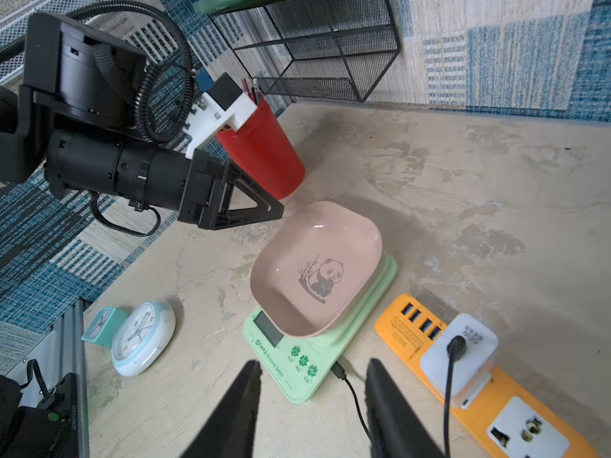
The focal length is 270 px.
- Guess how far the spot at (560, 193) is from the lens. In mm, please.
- Roughly 289 mm from the viewpoint.
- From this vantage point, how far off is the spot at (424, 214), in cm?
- I'd estimate 35.6 cm.
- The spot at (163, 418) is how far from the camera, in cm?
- That's 36.4 cm.
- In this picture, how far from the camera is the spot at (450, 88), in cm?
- I'd estimate 44.7 cm.
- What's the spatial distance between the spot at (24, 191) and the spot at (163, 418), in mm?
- Looks like 518 mm.
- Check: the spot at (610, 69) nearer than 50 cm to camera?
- yes
